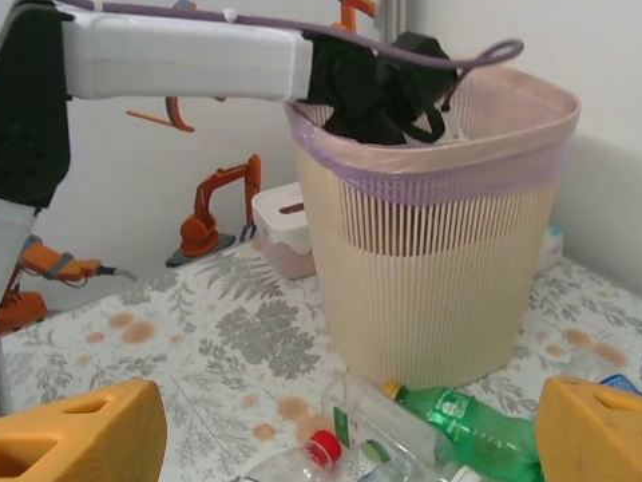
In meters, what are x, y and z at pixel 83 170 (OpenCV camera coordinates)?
(-0.329, -0.098, 0.741)

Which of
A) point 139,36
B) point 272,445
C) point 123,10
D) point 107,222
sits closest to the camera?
point 139,36

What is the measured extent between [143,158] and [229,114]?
146 millimetres

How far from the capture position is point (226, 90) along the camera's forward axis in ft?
1.306

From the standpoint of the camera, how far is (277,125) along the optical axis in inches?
34.50

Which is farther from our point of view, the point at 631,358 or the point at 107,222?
the point at 107,222

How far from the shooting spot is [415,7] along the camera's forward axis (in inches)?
35.82

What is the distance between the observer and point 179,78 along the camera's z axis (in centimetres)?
37.8

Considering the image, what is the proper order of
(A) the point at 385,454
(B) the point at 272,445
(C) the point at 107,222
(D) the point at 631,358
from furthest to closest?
(C) the point at 107,222 > (D) the point at 631,358 > (B) the point at 272,445 > (A) the point at 385,454

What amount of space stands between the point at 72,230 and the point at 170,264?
0.544 ft

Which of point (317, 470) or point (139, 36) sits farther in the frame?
point (317, 470)

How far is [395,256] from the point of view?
0.450 metres

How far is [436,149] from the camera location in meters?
0.385

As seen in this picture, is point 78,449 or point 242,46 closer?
point 78,449

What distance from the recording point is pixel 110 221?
0.795 metres

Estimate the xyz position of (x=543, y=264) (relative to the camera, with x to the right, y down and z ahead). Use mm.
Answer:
(312, 33, 725)

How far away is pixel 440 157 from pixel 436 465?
0.860ft

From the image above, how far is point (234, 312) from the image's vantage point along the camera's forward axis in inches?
27.95

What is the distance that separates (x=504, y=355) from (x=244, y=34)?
1.411 ft

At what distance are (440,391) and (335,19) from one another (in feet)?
2.029

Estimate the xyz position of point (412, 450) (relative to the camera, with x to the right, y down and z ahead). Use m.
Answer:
(0.081, 0.183, 0.467)

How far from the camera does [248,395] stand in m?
0.591

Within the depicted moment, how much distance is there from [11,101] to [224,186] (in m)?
0.550
